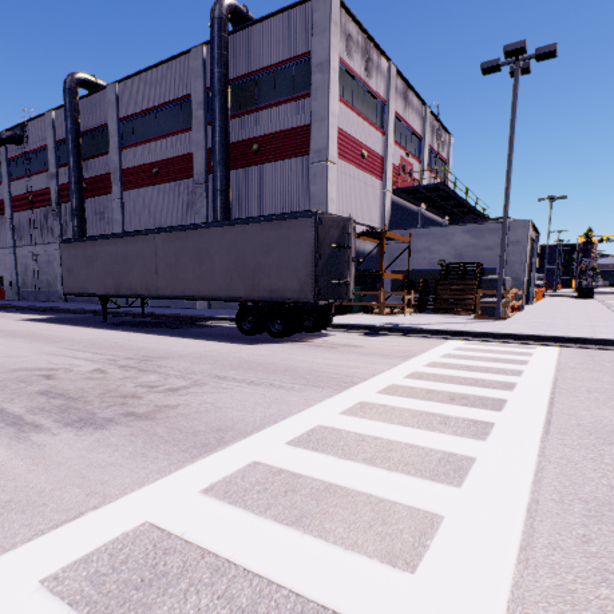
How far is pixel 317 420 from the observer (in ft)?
18.5

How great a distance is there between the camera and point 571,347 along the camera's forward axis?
42.0 ft

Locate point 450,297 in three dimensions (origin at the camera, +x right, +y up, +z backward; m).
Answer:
(7.67, 0.40, -24.39)

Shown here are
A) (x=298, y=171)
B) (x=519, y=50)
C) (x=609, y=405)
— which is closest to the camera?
(x=609, y=405)

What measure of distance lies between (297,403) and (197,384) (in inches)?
83.9

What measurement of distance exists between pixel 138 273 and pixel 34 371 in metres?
10.1

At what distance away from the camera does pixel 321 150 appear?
21821 mm

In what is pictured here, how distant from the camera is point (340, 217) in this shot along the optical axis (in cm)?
1377

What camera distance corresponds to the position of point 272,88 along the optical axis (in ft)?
77.0

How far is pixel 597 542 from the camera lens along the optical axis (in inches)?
122

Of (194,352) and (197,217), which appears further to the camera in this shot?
(197,217)

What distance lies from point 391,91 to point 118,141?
1816 centimetres

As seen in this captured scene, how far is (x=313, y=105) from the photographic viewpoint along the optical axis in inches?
864

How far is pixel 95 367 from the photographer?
8.92 meters

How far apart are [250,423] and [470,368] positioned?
5851 millimetres

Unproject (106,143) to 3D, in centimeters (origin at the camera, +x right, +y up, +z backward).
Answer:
(-1442, 1157, -3052)

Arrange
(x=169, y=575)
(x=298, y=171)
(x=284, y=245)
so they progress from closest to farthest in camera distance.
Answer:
(x=169, y=575) < (x=284, y=245) < (x=298, y=171)

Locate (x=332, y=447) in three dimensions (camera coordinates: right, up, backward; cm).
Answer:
(27, -158, -472)

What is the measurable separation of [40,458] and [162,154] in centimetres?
2682

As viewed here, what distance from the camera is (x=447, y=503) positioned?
11.7 feet

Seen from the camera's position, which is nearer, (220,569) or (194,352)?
(220,569)

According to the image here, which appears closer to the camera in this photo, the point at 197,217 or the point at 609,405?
the point at 609,405

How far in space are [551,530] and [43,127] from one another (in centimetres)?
4188
